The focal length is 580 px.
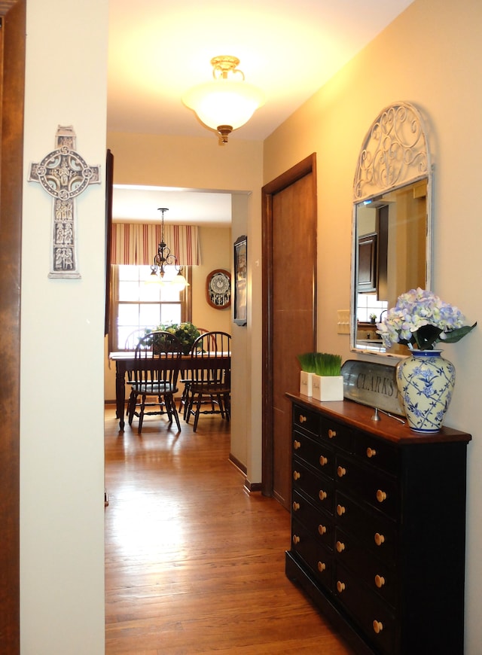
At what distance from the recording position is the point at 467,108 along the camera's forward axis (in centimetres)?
200

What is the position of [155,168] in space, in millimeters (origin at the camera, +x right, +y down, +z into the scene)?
(-614, -1143, 4164)

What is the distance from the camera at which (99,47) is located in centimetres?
161

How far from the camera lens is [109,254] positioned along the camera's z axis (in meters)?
2.14

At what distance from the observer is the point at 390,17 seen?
248 cm

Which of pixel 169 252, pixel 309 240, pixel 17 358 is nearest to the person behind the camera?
pixel 17 358

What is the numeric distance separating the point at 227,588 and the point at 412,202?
1955 millimetres

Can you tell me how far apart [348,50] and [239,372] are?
277 cm

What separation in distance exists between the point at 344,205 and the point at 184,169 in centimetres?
164

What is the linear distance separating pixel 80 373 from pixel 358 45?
2124mm

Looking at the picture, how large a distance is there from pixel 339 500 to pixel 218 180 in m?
2.69

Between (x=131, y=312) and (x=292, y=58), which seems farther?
(x=131, y=312)

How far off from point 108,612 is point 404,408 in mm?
1596

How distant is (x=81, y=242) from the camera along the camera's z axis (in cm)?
161

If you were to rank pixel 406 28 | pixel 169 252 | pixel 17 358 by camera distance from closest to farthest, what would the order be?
pixel 17 358 < pixel 406 28 < pixel 169 252

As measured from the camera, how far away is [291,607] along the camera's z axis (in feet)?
8.54

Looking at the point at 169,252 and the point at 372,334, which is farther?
the point at 169,252

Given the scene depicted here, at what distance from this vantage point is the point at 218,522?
363cm

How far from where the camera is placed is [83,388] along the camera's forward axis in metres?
1.62

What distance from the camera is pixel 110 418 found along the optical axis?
733 centimetres

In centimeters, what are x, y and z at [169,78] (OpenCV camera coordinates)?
(-39, -136, 318)

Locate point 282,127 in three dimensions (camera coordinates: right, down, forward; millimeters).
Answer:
(279, -1359, 3943)

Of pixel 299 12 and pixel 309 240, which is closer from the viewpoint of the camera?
pixel 299 12
